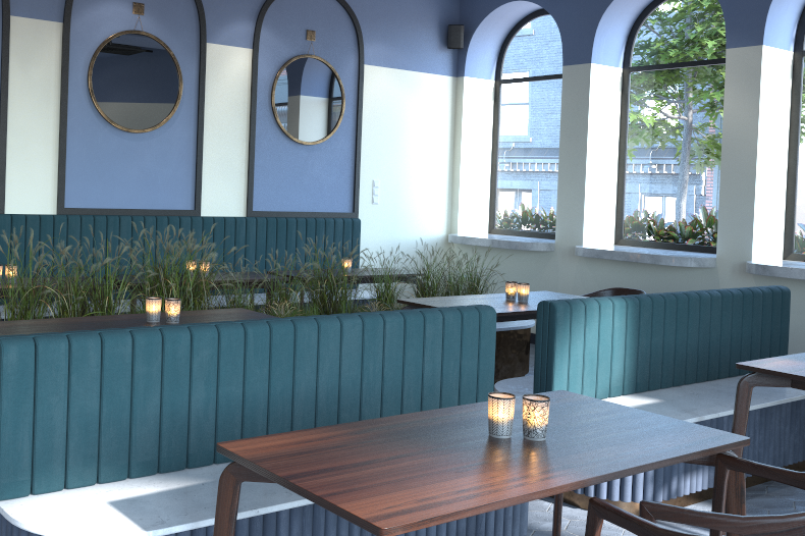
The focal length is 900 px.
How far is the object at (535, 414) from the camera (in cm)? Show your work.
Edges: (536, 394), (533, 440)
Actual size ≈ 13.4 cm
Apparent size = √((536 - 533)² + (440 - 394)²) = 46 px
Depth = focal length · actual size / apparent size = 900 · 13.4 / 46 = 262.2 cm
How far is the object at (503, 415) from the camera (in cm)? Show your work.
Edges: (500, 392), (500, 438)
Actual size ≈ 13.5 cm
Apparent size = 438 - 392 = 46 px
Depth = focal length · actual size / apparent size = 900 · 13.5 / 46 = 264.1 cm
